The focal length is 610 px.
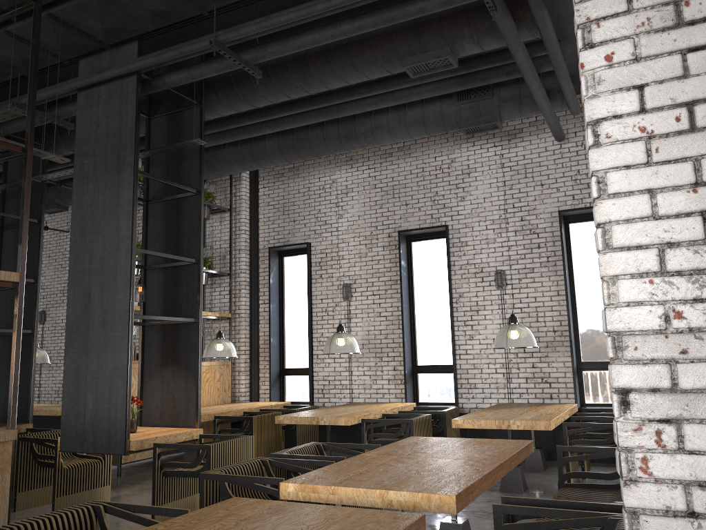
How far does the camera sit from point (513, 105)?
740 centimetres

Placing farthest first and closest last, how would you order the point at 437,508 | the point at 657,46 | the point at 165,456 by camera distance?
the point at 165,456, the point at 437,508, the point at 657,46

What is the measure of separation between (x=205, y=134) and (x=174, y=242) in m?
2.28

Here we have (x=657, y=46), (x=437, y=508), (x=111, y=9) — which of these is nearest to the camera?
(x=657, y=46)

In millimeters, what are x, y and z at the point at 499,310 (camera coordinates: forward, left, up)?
(8716, -2089, -822)

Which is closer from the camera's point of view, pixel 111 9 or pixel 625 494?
pixel 625 494

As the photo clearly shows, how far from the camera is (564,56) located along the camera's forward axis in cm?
752

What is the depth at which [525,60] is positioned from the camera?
605 cm

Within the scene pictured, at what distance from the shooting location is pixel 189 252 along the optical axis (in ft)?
21.8

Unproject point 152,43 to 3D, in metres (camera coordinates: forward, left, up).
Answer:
(6.94, 2.28, 2.37)

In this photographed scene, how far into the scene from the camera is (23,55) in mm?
6122

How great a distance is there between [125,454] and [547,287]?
18.9ft

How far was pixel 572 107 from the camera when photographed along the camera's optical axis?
7262 mm

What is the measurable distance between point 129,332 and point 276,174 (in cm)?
571

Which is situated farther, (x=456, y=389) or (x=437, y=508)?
(x=456, y=389)

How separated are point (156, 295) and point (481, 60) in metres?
4.42

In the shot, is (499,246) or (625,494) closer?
(625,494)

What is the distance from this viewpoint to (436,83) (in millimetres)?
7202

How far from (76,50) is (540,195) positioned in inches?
241

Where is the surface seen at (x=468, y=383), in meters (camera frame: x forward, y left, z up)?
(8.78, -1.66, -1.88)

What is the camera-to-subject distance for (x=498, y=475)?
3.68 meters

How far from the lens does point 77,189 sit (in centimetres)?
613

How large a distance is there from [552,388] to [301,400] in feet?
13.6
